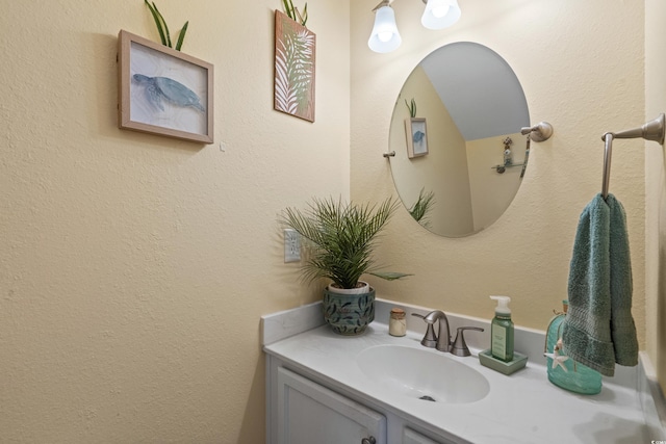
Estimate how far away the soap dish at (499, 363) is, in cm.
84.1
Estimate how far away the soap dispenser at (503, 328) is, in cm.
84.7
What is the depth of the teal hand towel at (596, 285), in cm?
58.1
